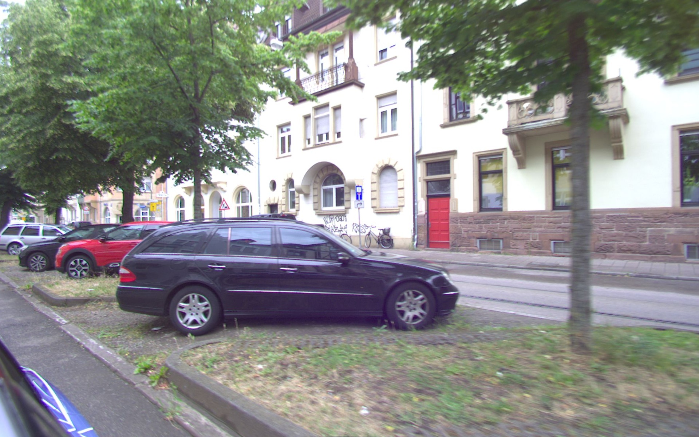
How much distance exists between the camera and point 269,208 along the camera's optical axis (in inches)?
955

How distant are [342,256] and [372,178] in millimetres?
13850

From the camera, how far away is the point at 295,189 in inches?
833

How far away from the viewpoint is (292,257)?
4753 mm

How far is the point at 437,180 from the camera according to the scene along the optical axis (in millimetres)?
16148

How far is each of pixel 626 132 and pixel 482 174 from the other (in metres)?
4.81

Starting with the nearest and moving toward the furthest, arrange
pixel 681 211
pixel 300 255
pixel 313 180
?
pixel 300 255 < pixel 681 211 < pixel 313 180

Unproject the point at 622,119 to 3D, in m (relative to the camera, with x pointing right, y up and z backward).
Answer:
(8.34, 2.86, -10.88)

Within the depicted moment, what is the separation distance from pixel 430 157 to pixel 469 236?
12.5ft

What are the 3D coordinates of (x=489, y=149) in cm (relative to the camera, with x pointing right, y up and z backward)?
(577, 261, -1444)

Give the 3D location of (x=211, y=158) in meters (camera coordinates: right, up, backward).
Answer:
(-2.62, 1.13, -7.18)

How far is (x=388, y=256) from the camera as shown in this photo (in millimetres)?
4886

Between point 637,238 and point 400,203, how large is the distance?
8.81 metres

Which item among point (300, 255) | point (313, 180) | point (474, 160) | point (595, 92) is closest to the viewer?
point (595, 92)

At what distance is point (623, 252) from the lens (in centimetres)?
1152

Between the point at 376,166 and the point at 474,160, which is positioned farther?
the point at 376,166

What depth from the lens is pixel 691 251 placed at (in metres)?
10.5

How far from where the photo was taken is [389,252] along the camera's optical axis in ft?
18.0

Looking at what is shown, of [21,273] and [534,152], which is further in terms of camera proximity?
[534,152]

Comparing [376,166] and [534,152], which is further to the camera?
[376,166]

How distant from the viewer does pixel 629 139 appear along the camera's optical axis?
37.9ft

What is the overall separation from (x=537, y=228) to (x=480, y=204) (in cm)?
240

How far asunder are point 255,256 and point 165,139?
3.44m
